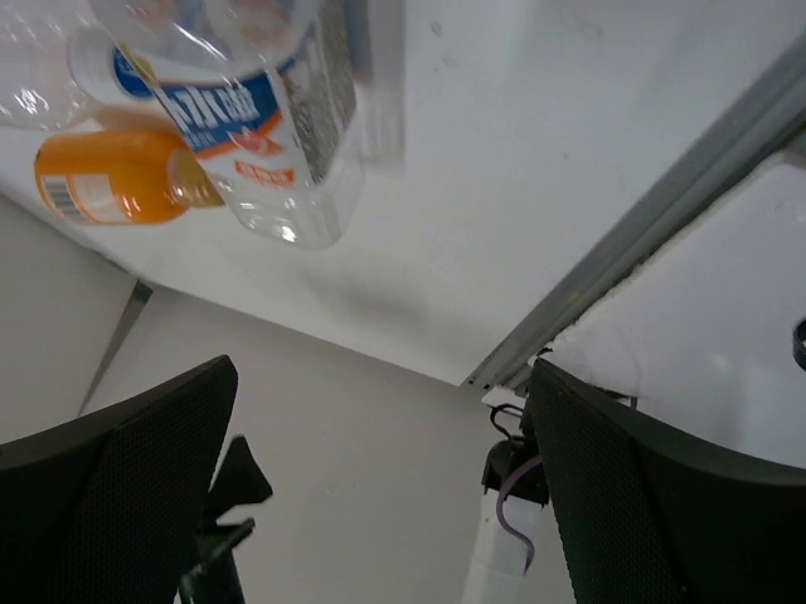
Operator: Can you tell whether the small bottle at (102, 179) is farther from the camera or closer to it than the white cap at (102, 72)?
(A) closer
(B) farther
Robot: (B)
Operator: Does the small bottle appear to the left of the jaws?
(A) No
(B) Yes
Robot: (B)
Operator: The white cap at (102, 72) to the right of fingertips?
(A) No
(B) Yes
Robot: (A)
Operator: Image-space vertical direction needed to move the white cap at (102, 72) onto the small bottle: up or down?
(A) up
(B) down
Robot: (B)
